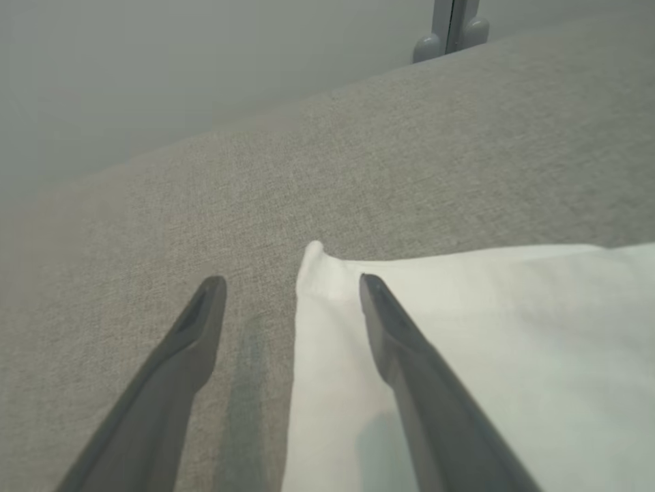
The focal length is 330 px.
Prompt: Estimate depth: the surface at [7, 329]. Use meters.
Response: ~0.142 m

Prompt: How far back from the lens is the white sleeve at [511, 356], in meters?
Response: ~0.100 m

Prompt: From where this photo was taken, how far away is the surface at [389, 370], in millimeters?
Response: ~79 mm

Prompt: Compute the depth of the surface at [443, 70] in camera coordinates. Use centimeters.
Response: ~21.6 cm

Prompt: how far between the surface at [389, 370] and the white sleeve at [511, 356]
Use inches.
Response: ~1.8 in

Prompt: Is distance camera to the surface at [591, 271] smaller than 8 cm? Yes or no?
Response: no

